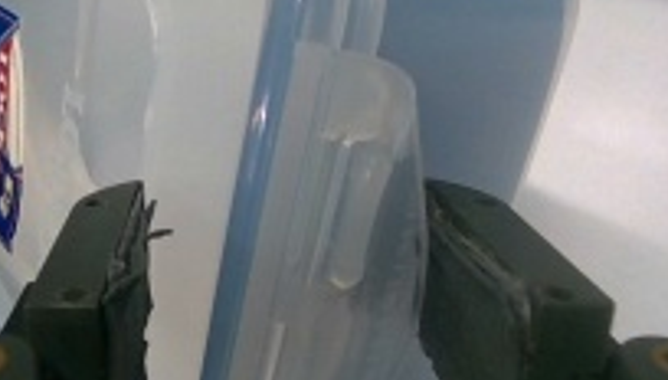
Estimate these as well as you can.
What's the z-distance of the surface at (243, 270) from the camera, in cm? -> 8.0 centimeters or so.
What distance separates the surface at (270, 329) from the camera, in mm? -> Maybe 85 millimeters.
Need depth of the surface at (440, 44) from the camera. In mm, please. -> Approximately 96 millimeters.
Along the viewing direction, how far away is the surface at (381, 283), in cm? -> It's roughly 9.4 centimeters from the lens.
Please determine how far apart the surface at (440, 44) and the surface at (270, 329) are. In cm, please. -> Roughly 4.3 centimeters in a straight line.
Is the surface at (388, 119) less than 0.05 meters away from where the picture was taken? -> no
